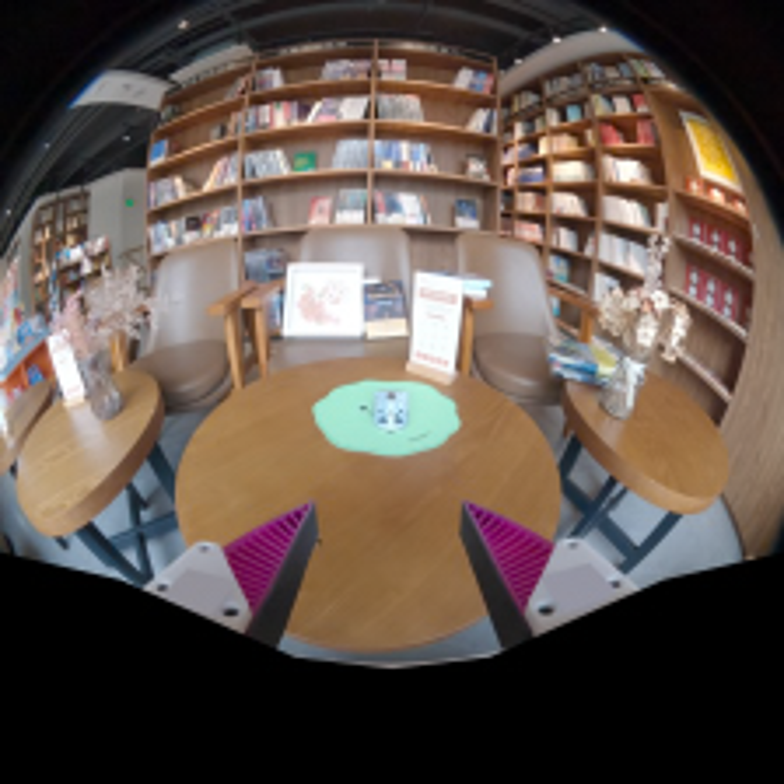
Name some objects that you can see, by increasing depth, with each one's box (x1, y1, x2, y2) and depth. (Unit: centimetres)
1. round wooden side table: [175, 357, 560, 651]; 29.2 cm
2. green placemat: [312, 382, 462, 458]; 52.5 cm
3. glass vase: [598, 354, 648, 420]; 52.9 cm
4. white sign stand: [406, 273, 462, 385]; 57.6 cm
5. brown leather chair: [130, 242, 252, 413]; 98.0 cm
6. framed picture: [284, 262, 364, 336]; 108.6 cm
7. dark book: [364, 280, 410, 340]; 110.6 cm
8. brown leather chair: [270, 224, 410, 371]; 113.3 cm
9. brown leather chair: [455, 231, 560, 406]; 115.5 cm
10. dark book: [455, 200, 480, 228]; 189.1 cm

